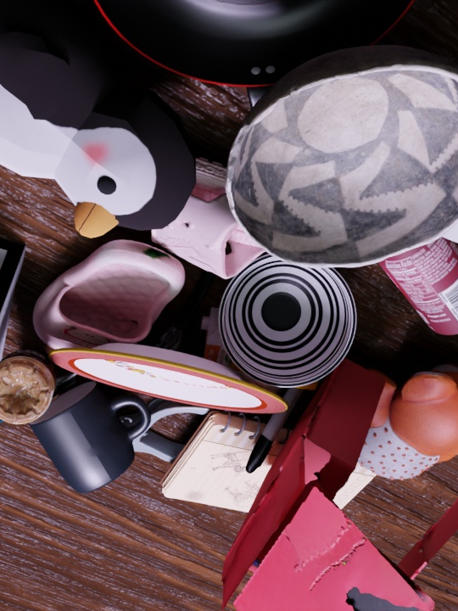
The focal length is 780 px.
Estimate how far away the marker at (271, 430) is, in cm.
82.6
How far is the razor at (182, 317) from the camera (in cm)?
76.0
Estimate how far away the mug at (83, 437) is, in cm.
84.3
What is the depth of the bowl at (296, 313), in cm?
70.7
